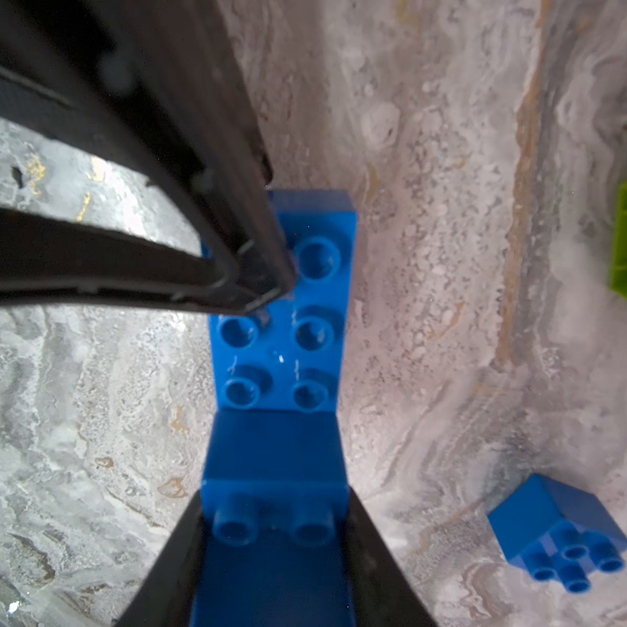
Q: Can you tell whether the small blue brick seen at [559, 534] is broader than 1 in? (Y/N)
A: Y
